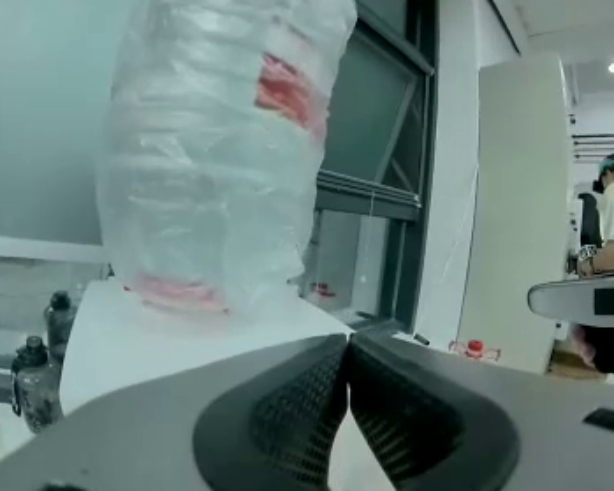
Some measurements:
The camera sees the bottle at (226, 120) at a depth of 202 mm.
The spot at pixel (516, 161) appears at a camera distance of 935 mm.
Between the spot at pixel (361, 155) and the spot at pixel (157, 238), the one that comes first in depth is the spot at pixel (157, 238).
Between the bottle at (226, 120) and the spot at pixel (157, 238), the distance is 111 mm.
From the viewpoint of this photo, the spot at pixel (352, 324) is 1434 mm away.
